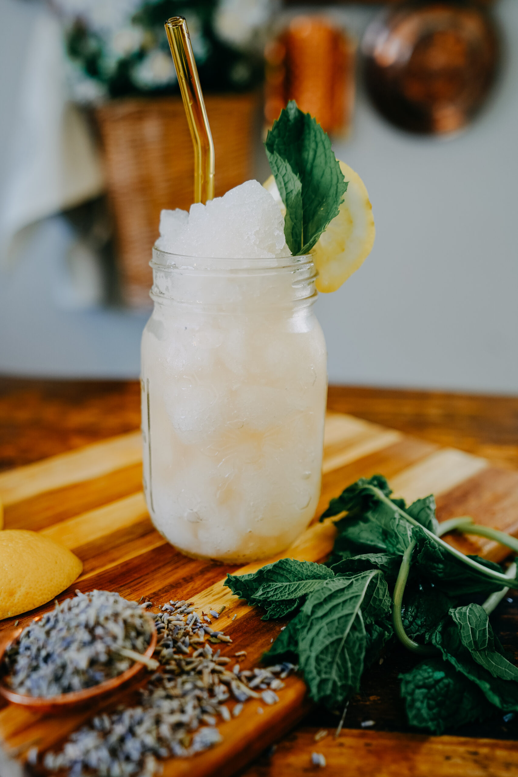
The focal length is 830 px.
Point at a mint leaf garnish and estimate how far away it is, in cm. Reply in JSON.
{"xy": [303, 176], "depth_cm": 35.6}
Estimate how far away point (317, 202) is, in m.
0.353
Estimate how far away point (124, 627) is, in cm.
31.9
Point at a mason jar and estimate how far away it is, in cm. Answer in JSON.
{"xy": [232, 404], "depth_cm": 36.3}
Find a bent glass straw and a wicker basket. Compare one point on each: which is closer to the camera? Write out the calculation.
Bent glass straw: at (193, 108), depth ≈ 36.4 cm
Wicker basket: at (164, 169), depth ≈ 64.6 cm
Depths: 36.4 < 64.6
Answer: bent glass straw
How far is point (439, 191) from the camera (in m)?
0.788
